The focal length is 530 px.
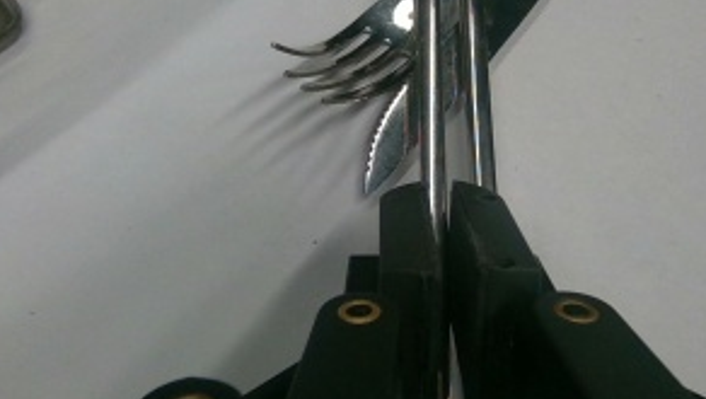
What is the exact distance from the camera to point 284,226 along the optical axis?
0.123 meters

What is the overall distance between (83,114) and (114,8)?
3.7 cm

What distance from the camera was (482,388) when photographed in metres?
0.078

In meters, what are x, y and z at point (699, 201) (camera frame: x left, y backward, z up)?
(-0.090, -0.130, -0.001)

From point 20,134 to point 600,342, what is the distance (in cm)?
13.5

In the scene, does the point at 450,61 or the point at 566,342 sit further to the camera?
the point at 450,61

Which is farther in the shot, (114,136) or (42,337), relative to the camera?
(114,136)

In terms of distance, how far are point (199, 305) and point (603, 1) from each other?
5.89 inches

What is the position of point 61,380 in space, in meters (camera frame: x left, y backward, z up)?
(0.057, -0.107, -0.036)

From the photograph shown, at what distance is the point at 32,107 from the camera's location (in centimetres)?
13.6

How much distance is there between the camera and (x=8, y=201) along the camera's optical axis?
0.124 m

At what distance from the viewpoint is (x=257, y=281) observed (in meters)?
0.117

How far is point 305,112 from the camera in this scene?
137 millimetres

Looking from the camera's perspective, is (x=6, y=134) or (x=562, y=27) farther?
(x=562, y=27)

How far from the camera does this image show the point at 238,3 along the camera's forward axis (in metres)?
0.154

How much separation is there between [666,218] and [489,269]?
80 mm

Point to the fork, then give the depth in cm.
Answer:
[354,54], 14.4 cm

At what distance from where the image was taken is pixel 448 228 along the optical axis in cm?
9.7
